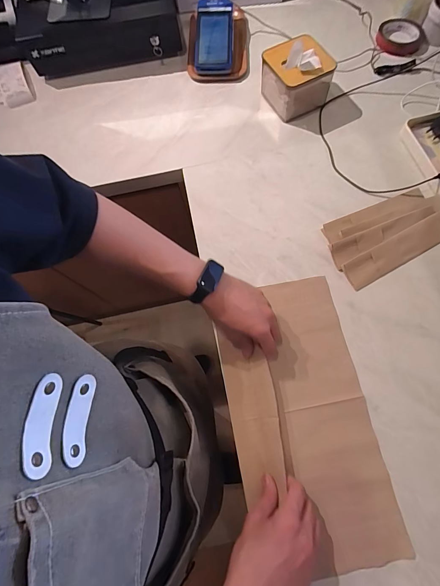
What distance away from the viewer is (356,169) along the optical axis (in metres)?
0.577

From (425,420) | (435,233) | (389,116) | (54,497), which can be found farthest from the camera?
(389,116)

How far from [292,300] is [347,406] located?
0.180m

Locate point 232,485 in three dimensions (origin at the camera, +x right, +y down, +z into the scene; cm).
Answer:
(4.8, 71.2, 118.4)

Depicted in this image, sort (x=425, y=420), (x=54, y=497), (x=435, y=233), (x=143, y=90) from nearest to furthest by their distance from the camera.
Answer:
1. (x=54, y=497)
2. (x=425, y=420)
3. (x=435, y=233)
4. (x=143, y=90)

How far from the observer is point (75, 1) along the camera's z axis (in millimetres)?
630

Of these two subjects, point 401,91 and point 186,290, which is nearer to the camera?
point 186,290

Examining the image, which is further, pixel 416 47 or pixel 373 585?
pixel 416 47

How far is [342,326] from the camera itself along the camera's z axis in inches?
19.56

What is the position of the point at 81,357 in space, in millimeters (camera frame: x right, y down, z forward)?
(-110, 51, 252)

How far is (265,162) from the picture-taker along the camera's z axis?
596mm

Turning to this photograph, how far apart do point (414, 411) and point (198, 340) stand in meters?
1.158

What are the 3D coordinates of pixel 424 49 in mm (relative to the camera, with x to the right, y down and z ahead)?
(467, -554, 648)

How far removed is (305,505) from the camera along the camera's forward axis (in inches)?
15.17

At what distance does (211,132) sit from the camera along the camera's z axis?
631 millimetres

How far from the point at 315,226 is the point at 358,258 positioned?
0.314 feet

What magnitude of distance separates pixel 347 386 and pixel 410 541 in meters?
0.203

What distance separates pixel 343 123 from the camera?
615mm

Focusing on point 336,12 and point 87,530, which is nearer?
point 87,530

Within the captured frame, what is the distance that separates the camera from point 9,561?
0.551ft

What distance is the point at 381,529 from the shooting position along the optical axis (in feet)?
1.393

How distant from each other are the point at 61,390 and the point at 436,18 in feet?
3.190

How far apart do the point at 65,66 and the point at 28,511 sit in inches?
32.62
